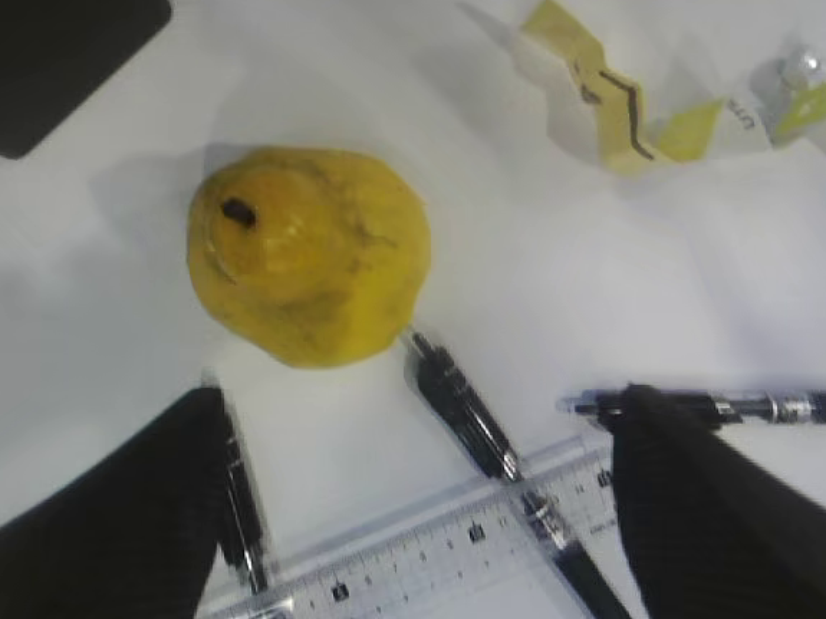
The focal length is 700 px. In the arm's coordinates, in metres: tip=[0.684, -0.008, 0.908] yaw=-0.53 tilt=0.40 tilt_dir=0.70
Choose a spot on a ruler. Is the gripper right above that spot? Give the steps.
Ruler: at (470, 562)
Where the gripper would land: (375, 362)
Error right in the picture ≈ 0.038 m
Error up in the picture ≈ -0.077 m
Picture right, in the arm's axes = (cos(yaw), sin(yaw)) = (cos(-0.53), sin(-0.53)) = (0.863, -0.506)
Picture up, in the arm's axes = (-sin(yaw), cos(yaw)) = (0.506, 0.863)
Move = error right × picture right + error up × picture up = 0.038 × (0.863, -0.506) + (-0.077) × (0.506, 0.863) = (-0.006, -0.086) m
Target = tip + move = (0.684, -0.008) + (-0.006, -0.086) = (0.678, -0.094) m
Distance to move = √((-0.006)² + (-0.086)²) = 0.086 m
Lined up (within 0.02 m)? 0.086 ≥ 0.02, so no
